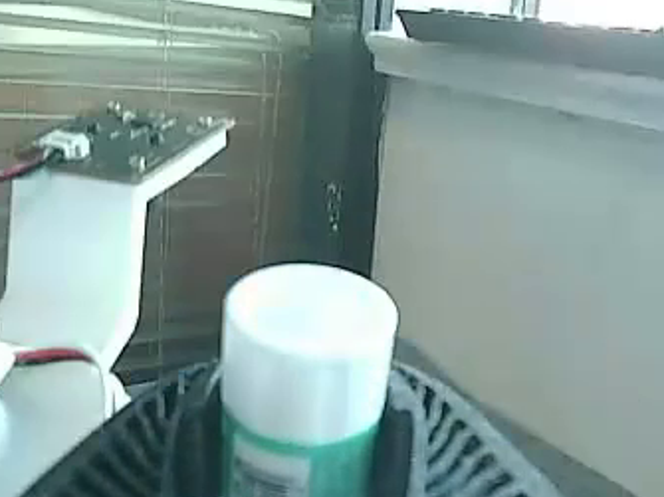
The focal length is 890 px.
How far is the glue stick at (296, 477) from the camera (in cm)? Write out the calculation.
Actual size ≈ 1.8 cm
Edge pixels: (224, 471), (368, 484)
Size in the image = √((368 - 224)² + (484 - 471)²) = 145 px
Distance from the camera = focal length × actual size / size in the image = 890 × 1.8 / 145 = 11.0 cm
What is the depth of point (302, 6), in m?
0.74
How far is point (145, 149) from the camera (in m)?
0.21
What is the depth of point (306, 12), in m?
0.74
